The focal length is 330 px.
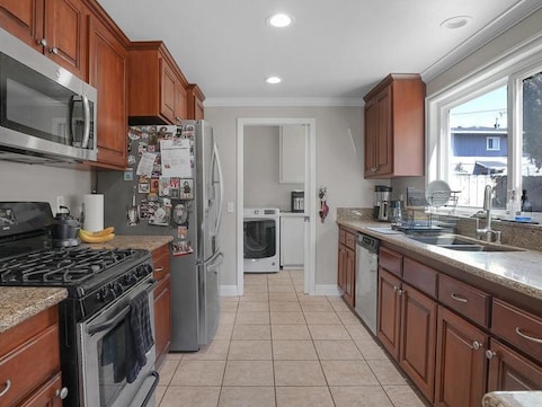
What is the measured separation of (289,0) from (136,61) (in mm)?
1230

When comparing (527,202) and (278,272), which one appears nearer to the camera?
(527,202)

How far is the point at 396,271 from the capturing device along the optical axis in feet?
7.51

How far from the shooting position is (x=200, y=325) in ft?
8.22

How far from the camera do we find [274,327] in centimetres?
302

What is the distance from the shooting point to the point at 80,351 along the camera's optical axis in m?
1.12

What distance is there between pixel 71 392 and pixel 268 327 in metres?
2.08

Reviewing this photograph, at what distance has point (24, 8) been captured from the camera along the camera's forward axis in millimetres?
1364

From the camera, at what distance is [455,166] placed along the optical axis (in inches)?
117

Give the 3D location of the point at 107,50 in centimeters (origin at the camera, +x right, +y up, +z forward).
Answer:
(-107, 100, 214)

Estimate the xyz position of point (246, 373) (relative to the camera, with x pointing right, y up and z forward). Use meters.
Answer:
(-0.17, -1.16, 2.23)

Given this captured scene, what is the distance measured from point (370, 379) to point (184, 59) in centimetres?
282

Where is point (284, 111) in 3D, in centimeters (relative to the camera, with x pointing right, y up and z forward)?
(15, 110, 395)

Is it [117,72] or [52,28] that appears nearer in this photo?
[52,28]

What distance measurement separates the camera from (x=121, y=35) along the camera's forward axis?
227 cm

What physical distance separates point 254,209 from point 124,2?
331 cm

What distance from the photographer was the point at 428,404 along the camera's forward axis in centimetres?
194

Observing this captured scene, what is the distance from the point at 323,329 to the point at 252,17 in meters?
2.55

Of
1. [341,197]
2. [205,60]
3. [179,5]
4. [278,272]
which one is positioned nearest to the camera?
[179,5]

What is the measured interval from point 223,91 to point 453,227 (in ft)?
8.62

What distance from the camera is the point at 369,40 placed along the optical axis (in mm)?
2460

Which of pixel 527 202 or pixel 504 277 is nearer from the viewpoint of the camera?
pixel 504 277

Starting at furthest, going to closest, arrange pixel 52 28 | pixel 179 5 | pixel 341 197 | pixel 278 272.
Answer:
pixel 278 272, pixel 341 197, pixel 179 5, pixel 52 28
